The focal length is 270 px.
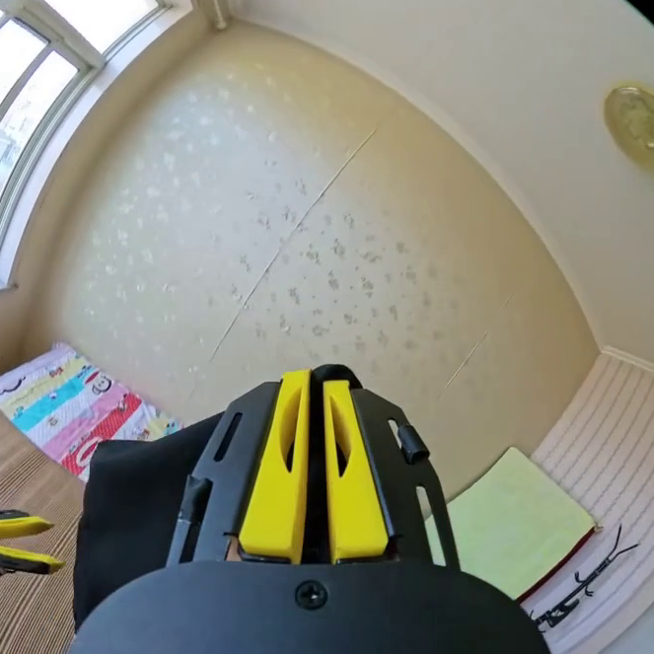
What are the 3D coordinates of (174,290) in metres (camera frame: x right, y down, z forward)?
(-0.885, -0.242, 1.472)

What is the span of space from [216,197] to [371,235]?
0.91 metres

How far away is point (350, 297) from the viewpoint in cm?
162.0

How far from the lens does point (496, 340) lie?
1.78 m

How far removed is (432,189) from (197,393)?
1.92m

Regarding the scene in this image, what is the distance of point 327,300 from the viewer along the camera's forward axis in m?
1.60

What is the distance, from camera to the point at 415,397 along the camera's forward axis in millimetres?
1753

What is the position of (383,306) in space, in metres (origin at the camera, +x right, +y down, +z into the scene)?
(0.336, -0.129, 1.652)

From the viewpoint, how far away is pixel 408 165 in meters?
1.57

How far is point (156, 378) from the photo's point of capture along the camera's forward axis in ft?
4.76

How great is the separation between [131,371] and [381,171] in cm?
193.4

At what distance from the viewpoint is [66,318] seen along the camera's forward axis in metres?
1.28

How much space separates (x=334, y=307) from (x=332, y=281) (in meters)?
0.15

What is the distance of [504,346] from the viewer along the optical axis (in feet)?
5.89

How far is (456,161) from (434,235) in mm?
586

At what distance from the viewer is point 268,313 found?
156.8 cm

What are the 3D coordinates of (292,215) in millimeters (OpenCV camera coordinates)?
(-187, -636, 1516)

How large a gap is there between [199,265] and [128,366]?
0.75 m
